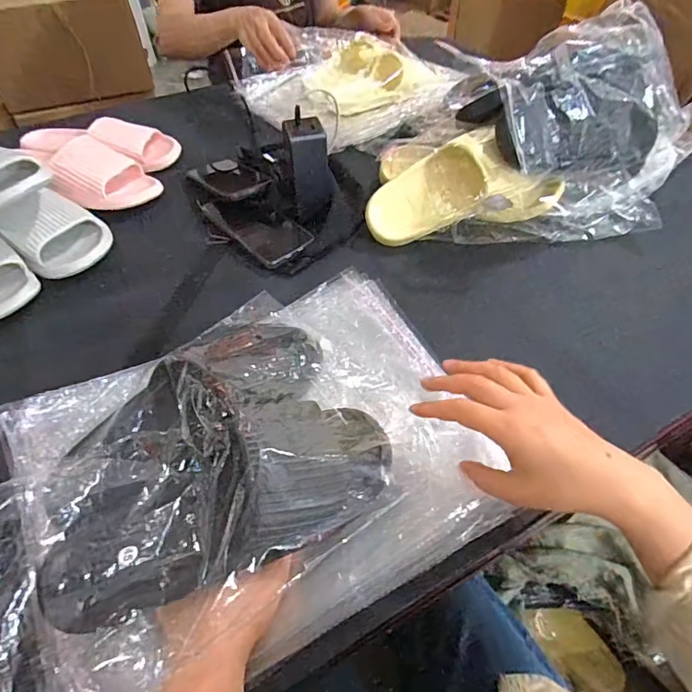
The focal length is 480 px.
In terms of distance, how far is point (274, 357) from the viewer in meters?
0.455

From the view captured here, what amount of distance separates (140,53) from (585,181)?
2.205 m

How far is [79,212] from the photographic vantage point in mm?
665

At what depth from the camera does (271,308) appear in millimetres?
557

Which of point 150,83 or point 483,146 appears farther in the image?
point 150,83

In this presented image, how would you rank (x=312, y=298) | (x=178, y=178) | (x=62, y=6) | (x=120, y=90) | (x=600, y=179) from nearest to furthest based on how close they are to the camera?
(x=312, y=298) < (x=600, y=179) < (x=178, y=178) < (x=62, y=6) < (x=120, y=90)

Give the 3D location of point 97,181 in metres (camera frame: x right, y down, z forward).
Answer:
(-0.356, -0.236, 0.690)

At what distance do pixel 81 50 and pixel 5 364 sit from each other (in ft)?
7.029

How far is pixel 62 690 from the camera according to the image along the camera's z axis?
0.323m

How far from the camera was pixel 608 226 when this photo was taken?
0.650m

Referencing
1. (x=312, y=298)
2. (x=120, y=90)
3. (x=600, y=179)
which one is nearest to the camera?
(x=312, y=298)

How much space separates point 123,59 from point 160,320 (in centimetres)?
210.9

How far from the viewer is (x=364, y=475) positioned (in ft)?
1.207

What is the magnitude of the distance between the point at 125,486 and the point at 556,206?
24.07 inches

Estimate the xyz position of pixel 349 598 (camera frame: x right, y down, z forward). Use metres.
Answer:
(0.003, 0.196, 0.374)

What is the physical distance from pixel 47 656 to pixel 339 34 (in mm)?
1027

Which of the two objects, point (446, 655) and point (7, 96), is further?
point (7, 96)

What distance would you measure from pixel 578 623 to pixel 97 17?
263.9 cm

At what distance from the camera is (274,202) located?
2.191ft

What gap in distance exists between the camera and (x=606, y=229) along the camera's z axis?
0.651m

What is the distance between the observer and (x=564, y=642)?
889mm

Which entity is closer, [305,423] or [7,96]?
[305,423]

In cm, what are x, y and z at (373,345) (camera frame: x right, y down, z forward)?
(3.0, -0.1, 51.8)
